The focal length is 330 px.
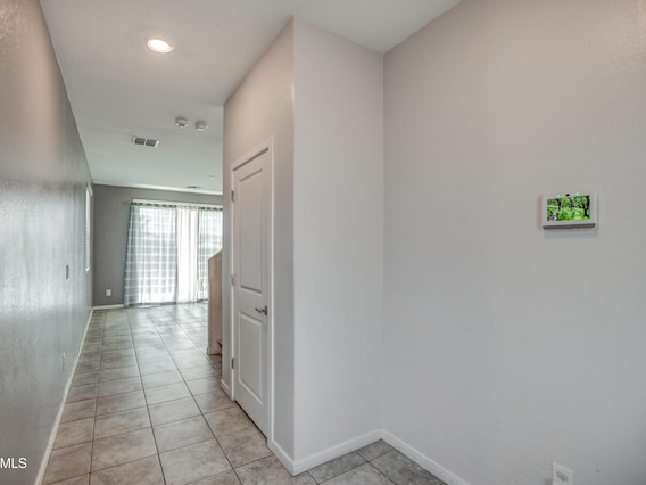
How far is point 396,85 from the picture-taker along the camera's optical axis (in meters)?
2.32

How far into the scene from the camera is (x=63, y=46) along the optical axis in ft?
7.28

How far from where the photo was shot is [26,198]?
5.32ft

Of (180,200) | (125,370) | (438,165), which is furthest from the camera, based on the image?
(180,200)

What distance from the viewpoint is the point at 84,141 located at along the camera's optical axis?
4157 millimetres

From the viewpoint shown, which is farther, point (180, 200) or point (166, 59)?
point (180, 200)

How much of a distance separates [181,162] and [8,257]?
4.18 m

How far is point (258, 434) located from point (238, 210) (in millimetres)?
1727

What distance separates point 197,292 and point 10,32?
23.0 feet

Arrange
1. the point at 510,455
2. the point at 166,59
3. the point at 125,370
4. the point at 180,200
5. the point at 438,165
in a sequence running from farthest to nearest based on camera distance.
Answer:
the point at 180,200 > the point at 125,370 > the point at 166,59 > the point at 438,165 > the point at 510,455

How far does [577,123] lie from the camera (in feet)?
4.81

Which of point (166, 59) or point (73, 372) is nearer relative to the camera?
point (166, 59)

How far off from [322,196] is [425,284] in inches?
33.5

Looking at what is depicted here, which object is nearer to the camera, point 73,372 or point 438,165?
point 438,165

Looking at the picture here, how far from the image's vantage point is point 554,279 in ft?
5.02

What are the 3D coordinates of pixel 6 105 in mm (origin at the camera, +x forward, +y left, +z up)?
(1329, 1325, 573)

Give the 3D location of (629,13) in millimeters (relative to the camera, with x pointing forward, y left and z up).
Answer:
(1330, -1185, 888)

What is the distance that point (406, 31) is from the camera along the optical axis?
2176mm

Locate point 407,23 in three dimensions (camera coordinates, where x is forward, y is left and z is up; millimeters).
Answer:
(2099, -527, 1375)

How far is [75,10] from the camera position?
6.26 ft

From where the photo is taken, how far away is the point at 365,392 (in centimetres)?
229

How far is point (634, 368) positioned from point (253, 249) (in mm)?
2143

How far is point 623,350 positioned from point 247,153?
2434mm
